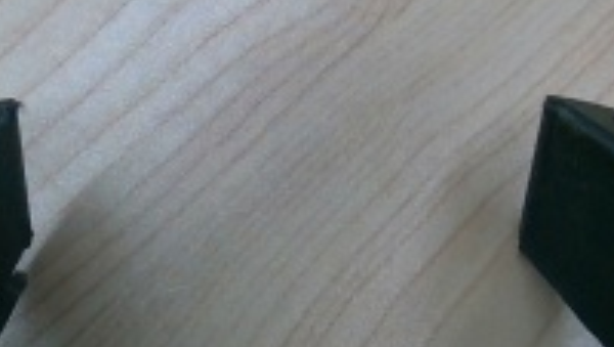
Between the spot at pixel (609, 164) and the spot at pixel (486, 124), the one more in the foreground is the spot at pixel (609, 164).
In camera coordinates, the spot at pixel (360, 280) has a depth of 0.103 m.
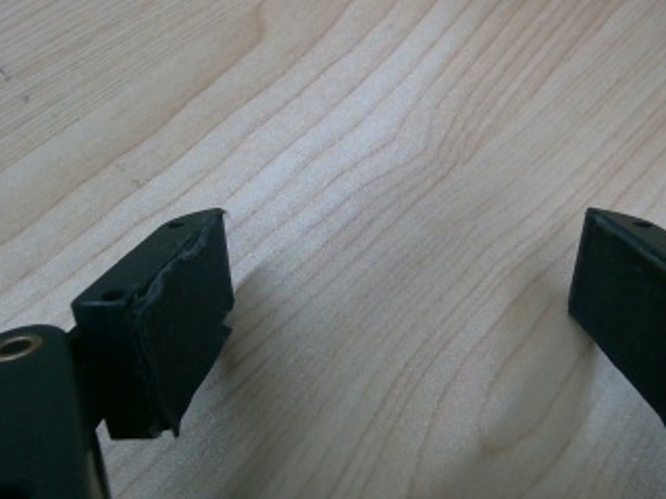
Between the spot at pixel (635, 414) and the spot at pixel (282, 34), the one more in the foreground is the spot at pixel (635, 414).
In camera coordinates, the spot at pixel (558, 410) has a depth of 0.088 m.
